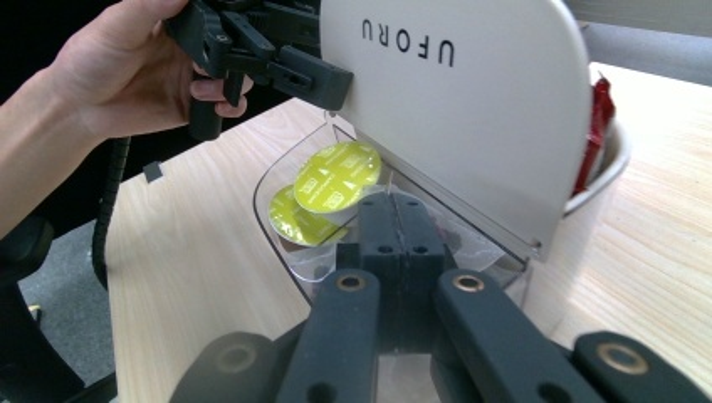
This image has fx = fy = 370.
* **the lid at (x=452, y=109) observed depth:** 0.140 meters
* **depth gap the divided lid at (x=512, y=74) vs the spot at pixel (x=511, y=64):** not found
